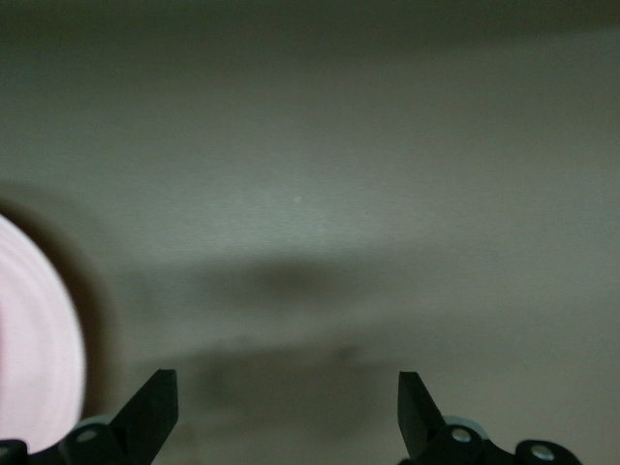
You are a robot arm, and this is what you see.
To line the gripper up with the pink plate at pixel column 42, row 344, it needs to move 0.135 m left.
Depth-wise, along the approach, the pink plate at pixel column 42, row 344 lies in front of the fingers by 0.035 m.
